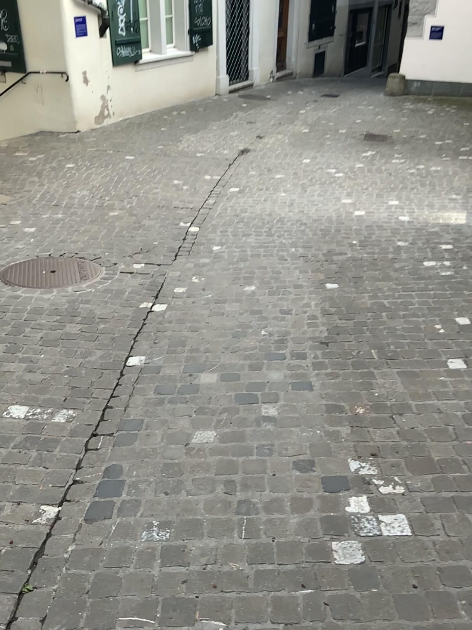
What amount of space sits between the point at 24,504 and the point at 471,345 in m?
2.37

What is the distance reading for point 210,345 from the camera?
11.5 feet

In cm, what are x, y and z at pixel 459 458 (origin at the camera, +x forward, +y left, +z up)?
(242, -87, -56)

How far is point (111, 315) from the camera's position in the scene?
12.7ft

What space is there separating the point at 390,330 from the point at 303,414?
3.50 ft

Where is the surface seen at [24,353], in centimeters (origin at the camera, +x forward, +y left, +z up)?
(335, 114, -21)

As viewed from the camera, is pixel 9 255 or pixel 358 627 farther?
pixel 9 255

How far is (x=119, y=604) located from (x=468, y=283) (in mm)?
3271

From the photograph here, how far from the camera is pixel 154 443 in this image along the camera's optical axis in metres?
2.62

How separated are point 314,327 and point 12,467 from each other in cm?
188

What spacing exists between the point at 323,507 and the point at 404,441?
0.56 meters

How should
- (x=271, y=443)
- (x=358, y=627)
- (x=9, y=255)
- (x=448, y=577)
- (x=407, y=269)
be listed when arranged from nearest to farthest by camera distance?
1. (x=358, y=627)
2. (x=448, y=577)
3. (x=271, y=443)
4. (x=407, y=269)
5. (x=9, y=255)

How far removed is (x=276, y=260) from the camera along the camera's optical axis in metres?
4.83

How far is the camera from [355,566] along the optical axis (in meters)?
1.94

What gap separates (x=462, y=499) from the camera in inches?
87.2

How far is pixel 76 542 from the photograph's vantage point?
2.06 m

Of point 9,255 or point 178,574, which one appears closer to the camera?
point 178,574

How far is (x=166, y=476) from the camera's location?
2.40 meters

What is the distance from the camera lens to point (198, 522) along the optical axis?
2.14 m

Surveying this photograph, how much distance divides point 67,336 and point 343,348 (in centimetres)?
157

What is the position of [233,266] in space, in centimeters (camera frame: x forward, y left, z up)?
(474, 2, 37)

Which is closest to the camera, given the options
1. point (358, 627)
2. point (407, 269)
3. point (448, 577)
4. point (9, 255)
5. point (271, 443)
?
point (358, 627)

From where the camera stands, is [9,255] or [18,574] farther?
[9,255]
